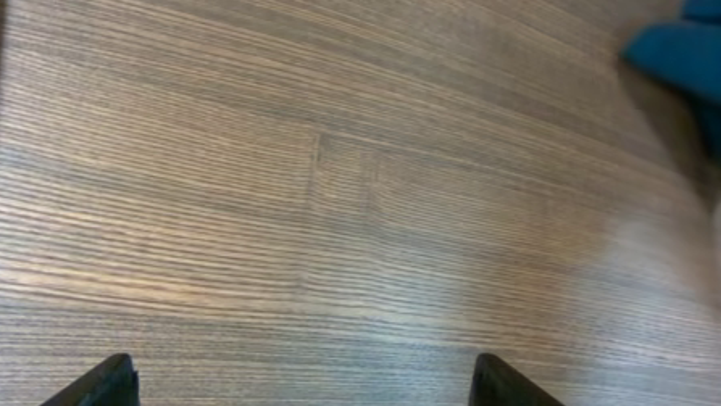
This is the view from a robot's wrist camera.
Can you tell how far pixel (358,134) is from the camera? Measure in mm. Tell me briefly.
Somewhere near 286 mm.
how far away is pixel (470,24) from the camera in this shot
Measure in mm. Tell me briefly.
That's 342 mm.
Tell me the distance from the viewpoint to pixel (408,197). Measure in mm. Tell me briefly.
About 298 mm.
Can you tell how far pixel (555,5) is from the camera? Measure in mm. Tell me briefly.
Somewhere near 389 mm.
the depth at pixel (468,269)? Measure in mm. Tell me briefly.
314 mm, roughly.
